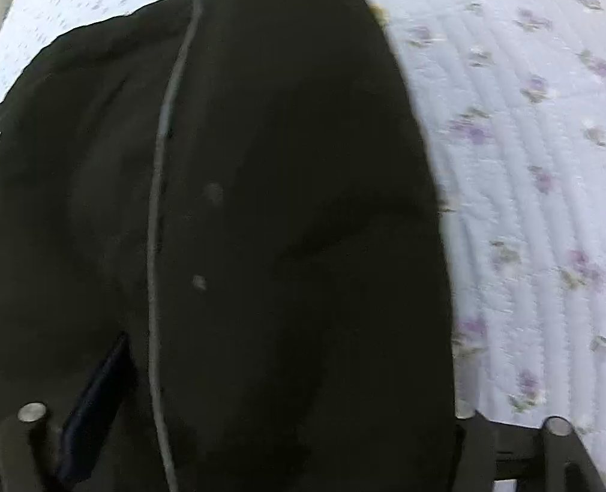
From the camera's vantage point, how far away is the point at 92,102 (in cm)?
15.6

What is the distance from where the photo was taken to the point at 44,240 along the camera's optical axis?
0.129 m

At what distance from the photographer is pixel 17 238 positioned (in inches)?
5.00

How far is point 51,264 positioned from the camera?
0.409 ft

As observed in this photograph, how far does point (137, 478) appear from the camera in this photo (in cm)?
9.2

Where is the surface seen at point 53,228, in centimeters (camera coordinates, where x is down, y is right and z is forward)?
(-0.8, -10.7, 13.3)

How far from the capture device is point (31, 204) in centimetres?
13.5

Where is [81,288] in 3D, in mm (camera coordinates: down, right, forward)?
(16, -84, 122)

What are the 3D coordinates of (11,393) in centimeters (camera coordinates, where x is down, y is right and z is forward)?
(5.8, -11.0, 10.1)

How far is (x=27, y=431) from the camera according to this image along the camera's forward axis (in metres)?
0.054

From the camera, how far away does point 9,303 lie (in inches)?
4.51

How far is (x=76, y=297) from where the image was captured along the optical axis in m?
0.120

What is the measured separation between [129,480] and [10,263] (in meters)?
0.104

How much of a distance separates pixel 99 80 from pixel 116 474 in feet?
0.607
